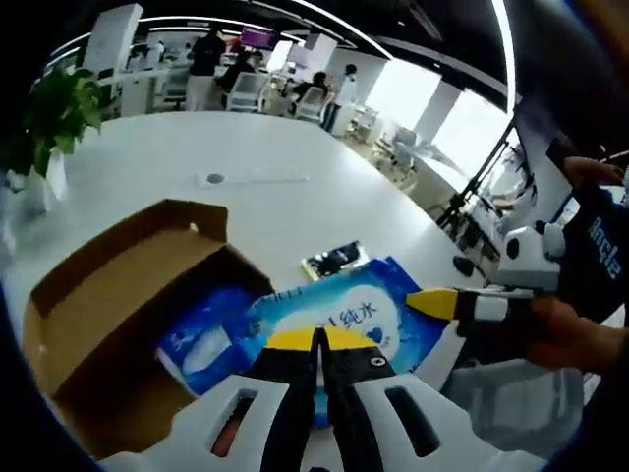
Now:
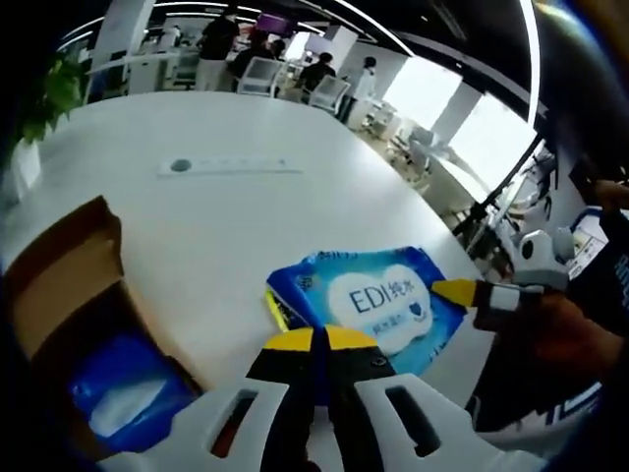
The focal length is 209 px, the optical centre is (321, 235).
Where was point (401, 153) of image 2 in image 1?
[386, 155]
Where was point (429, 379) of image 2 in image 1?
hidden
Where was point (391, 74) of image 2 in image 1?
[372, 78]
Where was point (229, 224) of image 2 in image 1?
[264, 220]
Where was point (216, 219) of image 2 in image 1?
[254, 217]
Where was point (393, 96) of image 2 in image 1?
[374, 101]
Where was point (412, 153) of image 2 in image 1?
[397, 154]
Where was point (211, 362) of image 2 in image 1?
hidden
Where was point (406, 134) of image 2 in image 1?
[390, 136]
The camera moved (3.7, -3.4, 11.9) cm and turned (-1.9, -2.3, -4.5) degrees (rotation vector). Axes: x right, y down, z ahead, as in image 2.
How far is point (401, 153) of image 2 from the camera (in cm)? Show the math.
Match in image 1: (386, 155)
Lens distortion: too large to triangulate
Depth ≈ 361.9 cm
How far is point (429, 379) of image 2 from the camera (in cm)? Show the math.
Match in image 1: hidden, so can't triangulate
Depth ≈ 22.2 cm
